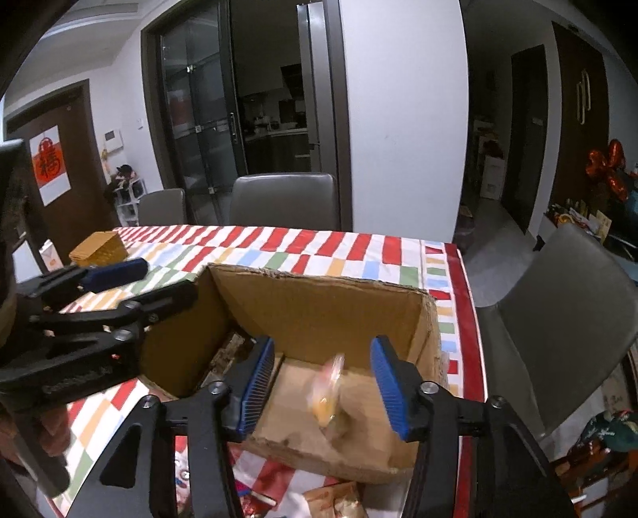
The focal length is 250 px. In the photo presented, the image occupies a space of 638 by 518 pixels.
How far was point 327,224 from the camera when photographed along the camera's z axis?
692mm

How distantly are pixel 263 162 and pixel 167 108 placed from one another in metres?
2.038

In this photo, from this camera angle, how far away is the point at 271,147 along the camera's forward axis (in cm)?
319.3

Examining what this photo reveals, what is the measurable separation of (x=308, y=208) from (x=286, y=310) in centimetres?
50.2

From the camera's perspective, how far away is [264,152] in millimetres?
3210

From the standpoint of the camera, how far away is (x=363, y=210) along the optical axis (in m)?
1.343

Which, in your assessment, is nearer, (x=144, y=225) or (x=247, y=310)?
(x=247, y=310)

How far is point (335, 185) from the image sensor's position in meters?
0.675

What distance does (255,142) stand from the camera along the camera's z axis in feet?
9.761

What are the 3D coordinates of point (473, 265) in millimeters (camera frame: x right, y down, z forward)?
(1132, -64, 1599)

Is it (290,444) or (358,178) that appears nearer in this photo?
(290,444)

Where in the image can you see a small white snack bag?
[329, 393]

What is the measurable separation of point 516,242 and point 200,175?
288.2cm

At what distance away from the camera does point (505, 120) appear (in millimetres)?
2033

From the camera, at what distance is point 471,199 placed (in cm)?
261.2

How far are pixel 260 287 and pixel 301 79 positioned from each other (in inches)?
144.43

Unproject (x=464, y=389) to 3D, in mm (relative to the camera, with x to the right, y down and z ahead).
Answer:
(183, 148, 254)

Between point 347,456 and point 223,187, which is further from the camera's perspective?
point 223,187
